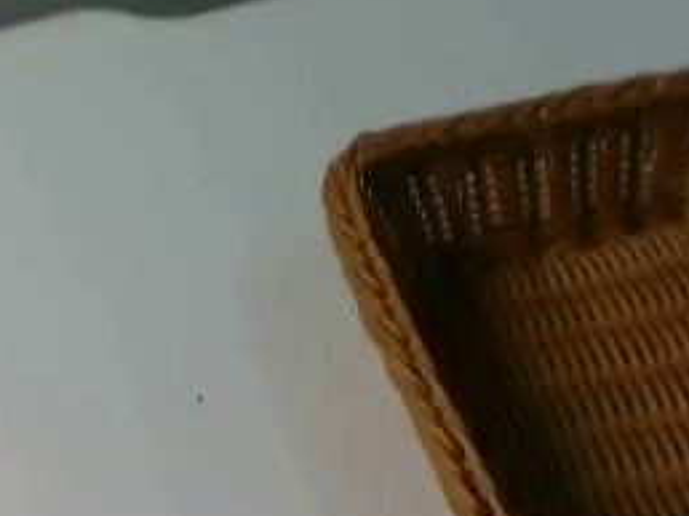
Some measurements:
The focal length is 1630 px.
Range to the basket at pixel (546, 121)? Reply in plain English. 0.664 m from the camera.
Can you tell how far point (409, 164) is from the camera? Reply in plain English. 0.654 m or so.
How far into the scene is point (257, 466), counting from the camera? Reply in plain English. Maybe 0.623 m.
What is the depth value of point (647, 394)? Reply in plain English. Maybe 0.638 m.
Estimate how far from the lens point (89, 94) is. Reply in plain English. Point (89, 94) sits about 0.782 m away.
